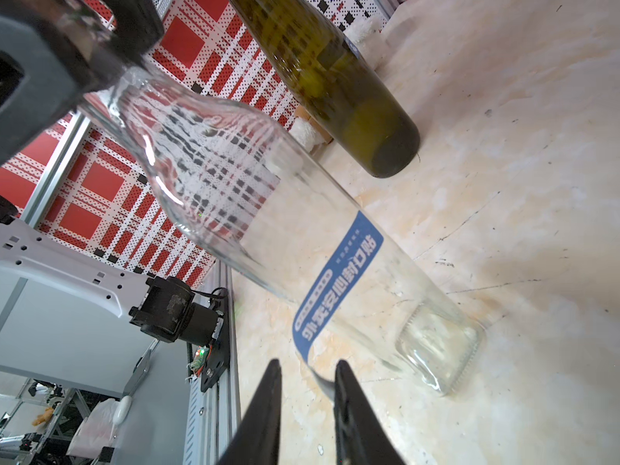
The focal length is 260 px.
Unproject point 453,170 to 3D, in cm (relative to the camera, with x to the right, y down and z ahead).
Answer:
(14.0, -5.7, 26.0)

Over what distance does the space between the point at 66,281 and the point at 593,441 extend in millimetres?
520

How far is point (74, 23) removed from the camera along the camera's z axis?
68 mm

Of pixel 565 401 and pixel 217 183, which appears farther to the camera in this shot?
pixel 565 401

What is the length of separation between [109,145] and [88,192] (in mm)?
123

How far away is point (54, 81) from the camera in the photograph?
71 mm

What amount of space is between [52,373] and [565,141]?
1.201m

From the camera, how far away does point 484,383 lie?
0.165 metres

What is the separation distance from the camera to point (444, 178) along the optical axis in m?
0.264

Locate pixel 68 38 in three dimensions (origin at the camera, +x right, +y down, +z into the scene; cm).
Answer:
(-6.3, -4.7, 6.5)

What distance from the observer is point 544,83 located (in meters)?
0.231

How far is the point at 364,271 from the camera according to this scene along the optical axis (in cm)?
11.8

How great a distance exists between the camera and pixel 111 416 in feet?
2.346

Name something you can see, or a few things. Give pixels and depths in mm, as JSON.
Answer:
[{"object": "green corked bottle", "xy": [349, 92], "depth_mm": 266}, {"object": "blue label", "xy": [337, 282], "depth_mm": 113}]

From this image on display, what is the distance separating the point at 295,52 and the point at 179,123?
206mm

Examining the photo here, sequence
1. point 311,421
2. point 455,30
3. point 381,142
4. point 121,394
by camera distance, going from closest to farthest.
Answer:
point 311,421
point 381,142
point 455,30
point 121,394

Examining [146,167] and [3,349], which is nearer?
[146,167]

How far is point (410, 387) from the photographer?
0.642ft
